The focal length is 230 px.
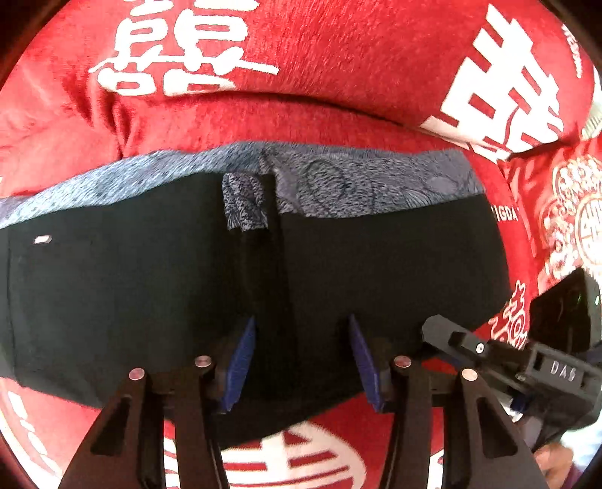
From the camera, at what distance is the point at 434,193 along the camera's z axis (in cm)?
16.0

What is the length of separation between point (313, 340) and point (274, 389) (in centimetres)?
3.9

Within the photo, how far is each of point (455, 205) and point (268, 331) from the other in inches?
6.91

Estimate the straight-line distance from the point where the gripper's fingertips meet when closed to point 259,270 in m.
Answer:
0.036

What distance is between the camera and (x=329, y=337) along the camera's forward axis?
123 millimetres

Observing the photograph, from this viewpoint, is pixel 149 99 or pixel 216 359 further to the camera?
pixel 149 99

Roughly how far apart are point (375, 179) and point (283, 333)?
0.393 ft

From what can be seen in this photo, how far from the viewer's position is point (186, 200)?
13.6 cm

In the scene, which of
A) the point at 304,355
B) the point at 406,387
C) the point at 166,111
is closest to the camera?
the point at 406,387

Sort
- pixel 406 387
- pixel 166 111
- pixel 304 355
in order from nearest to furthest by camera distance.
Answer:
pixel 406 387 < pixel 304 355 < pixel 166 111

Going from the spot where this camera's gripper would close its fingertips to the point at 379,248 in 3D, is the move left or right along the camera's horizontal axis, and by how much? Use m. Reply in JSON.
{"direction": "right", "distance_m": 0.049}

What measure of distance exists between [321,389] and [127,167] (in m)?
0.211

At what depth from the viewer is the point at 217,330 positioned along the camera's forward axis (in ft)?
0.403

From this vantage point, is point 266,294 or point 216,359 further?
point 266,294

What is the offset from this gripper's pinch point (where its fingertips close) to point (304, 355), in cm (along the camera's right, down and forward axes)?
(0.1, 2.1, -1.0)

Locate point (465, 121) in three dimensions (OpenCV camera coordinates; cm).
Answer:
(21.5, -17.8, 21.2)

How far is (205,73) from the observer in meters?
0.134

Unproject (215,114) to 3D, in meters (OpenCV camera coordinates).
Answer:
(-0.088, -0.141, 0.190)

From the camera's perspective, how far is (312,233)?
136 mm

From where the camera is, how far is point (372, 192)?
0.488 ft

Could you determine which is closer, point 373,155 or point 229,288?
point 229,288

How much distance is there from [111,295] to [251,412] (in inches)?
4.93

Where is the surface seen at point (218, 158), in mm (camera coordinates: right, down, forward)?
(-57, -66, 141)

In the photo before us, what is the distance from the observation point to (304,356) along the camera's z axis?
12.1 centimetres

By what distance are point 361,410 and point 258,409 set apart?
0.302 ft

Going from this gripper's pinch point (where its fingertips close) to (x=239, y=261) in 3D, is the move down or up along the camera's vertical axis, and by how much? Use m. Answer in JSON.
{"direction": "up", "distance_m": 0.032}

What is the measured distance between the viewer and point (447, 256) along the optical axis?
0.485 ft
